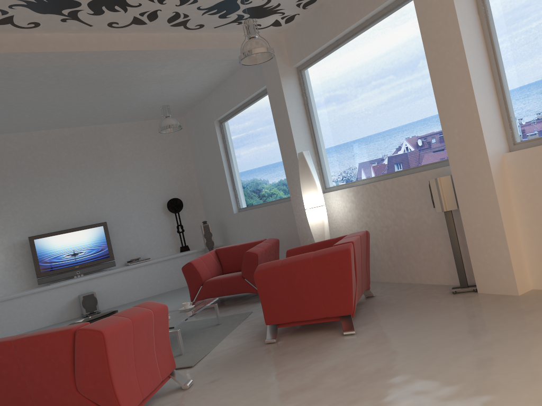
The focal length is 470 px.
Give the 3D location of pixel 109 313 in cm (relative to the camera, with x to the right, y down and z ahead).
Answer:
(-110, 75, 319)

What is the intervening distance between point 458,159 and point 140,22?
369 cm

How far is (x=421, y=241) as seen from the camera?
505 centimetres

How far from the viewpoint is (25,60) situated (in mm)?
5096

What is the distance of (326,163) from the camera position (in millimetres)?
6424

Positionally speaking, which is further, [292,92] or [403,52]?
[292,92]

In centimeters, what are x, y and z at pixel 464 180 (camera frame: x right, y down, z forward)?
(174, -21, 421)

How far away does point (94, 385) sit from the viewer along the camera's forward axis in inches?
108

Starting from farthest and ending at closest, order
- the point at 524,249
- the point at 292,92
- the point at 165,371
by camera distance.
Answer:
1. the point at 292,92
2. the point at 524,249
3. the point at 165,371

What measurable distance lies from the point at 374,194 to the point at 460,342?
2565 mm

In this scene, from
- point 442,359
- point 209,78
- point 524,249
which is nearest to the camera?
point 442,359

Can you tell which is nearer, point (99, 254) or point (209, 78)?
point (209, 78)

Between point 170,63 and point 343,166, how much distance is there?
9.54 ft

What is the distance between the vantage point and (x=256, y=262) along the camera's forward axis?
6.02m

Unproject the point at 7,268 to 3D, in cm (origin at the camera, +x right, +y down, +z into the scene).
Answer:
(-467, 116, 832)

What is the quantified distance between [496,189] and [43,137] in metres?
7.96

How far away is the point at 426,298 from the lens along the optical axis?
4.49 m

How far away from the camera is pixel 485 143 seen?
3.97 meters

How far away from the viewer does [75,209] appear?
898 centimetres

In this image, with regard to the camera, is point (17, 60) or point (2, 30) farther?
point (17, 60)

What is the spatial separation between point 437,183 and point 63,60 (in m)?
4.27

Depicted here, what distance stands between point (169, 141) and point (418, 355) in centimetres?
794

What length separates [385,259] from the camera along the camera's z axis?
5.58 metres
